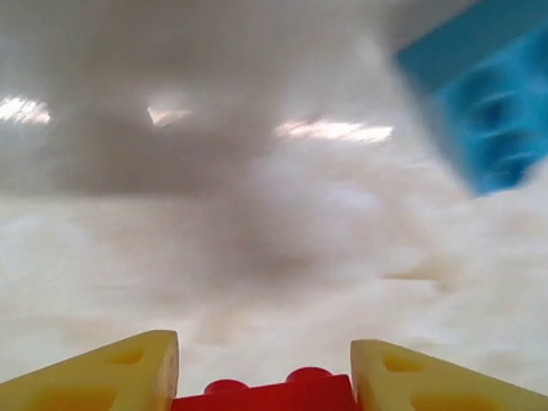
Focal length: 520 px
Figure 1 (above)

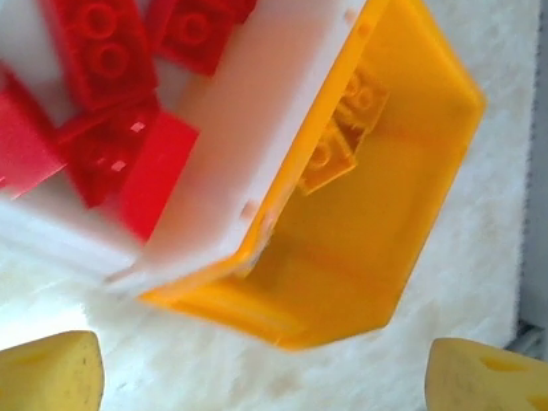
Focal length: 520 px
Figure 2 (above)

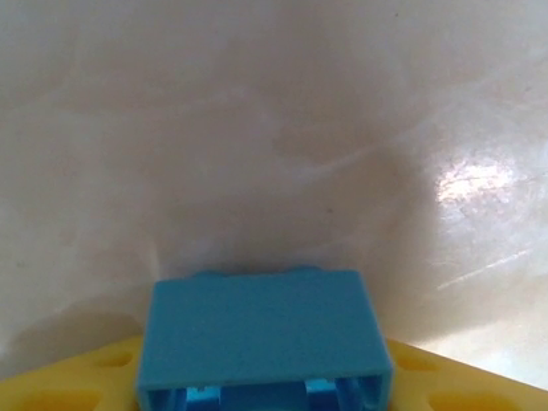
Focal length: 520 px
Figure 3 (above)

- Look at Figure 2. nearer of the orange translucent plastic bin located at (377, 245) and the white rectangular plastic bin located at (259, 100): The white rectangular plastic bin.
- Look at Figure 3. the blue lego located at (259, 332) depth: 2.8 inches.
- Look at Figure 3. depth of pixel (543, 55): 2.7 inches.
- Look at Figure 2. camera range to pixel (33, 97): 7.9 inches.
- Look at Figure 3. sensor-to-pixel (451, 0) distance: 2.5 inches.
